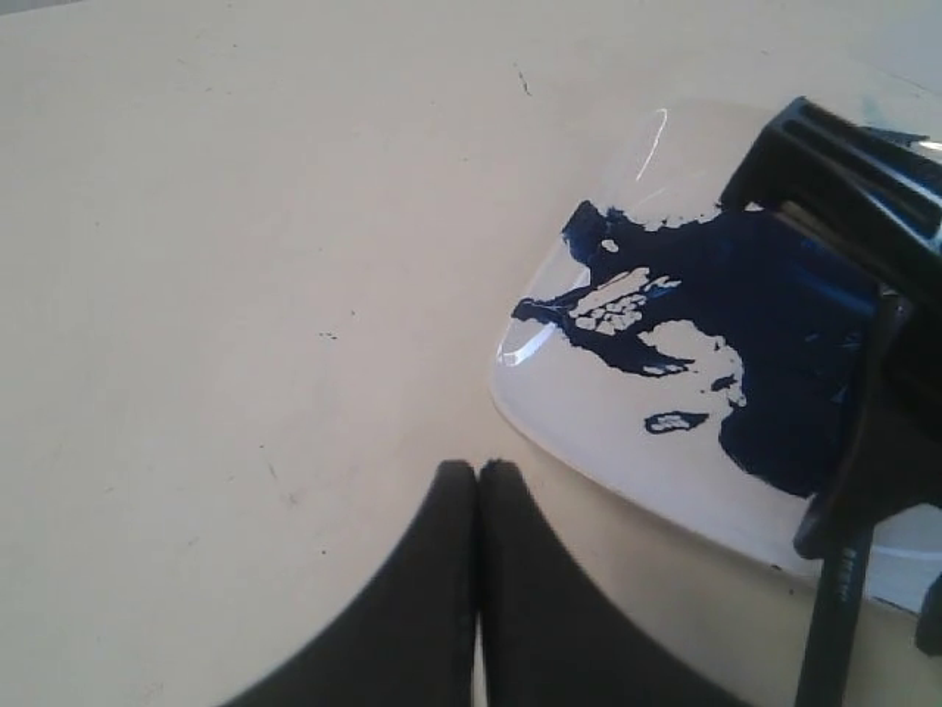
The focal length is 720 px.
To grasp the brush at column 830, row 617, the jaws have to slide right.
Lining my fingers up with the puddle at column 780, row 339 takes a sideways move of 0.122 m to the right.
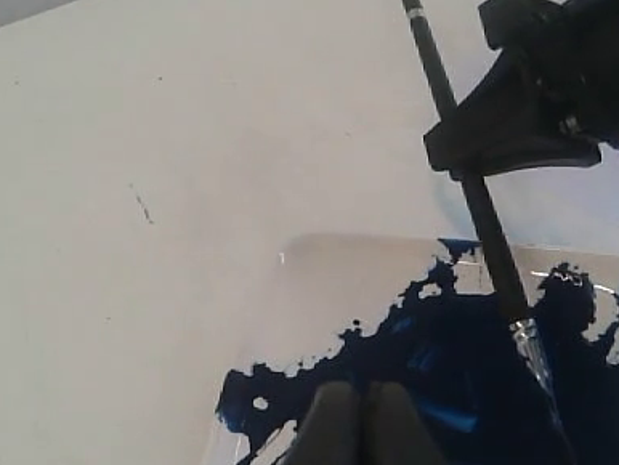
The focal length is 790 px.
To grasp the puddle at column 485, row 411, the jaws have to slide right.
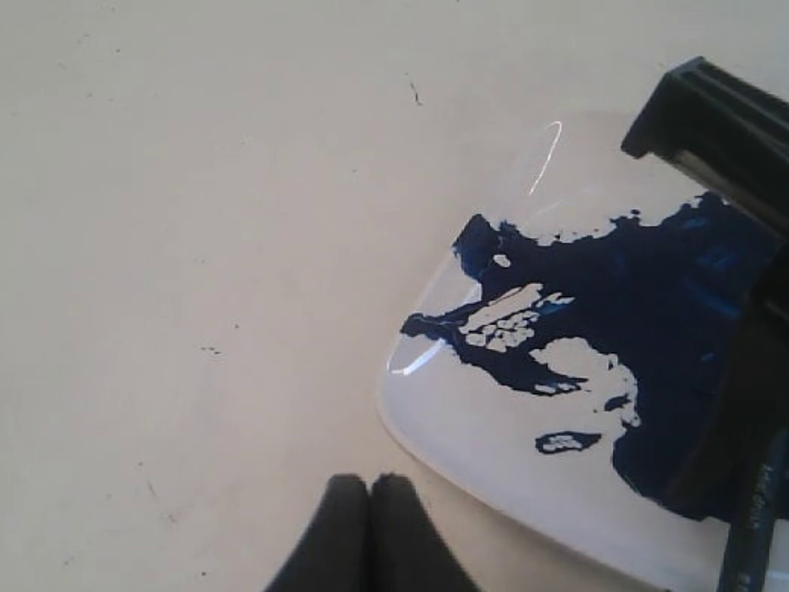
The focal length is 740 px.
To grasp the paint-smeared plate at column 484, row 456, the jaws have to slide right.
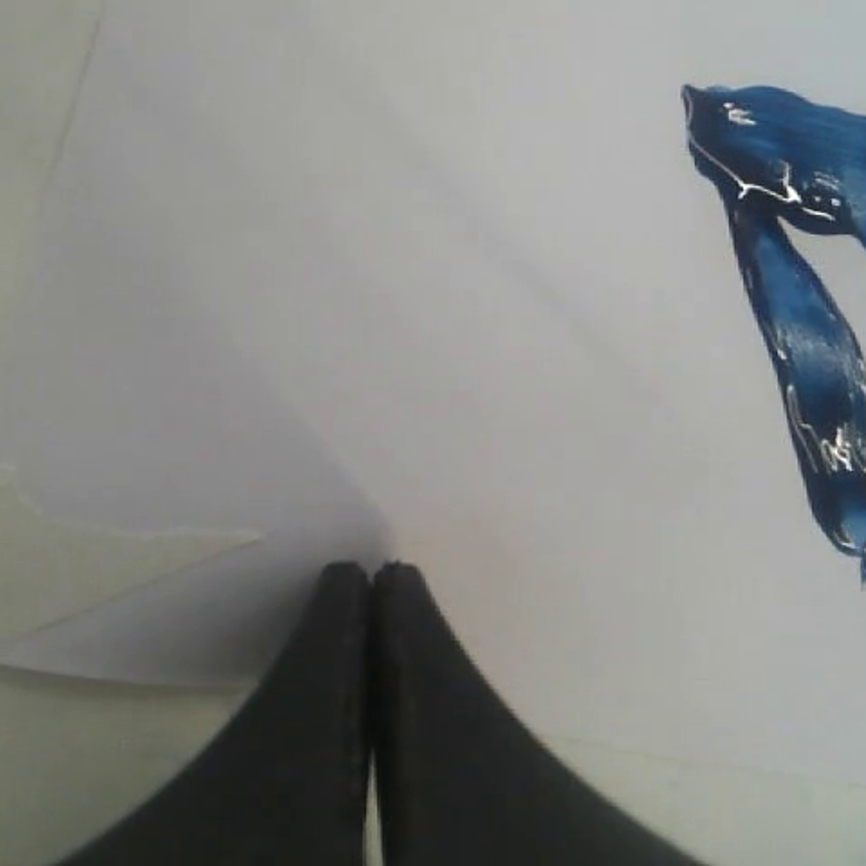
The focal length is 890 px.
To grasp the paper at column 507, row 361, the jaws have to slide right.
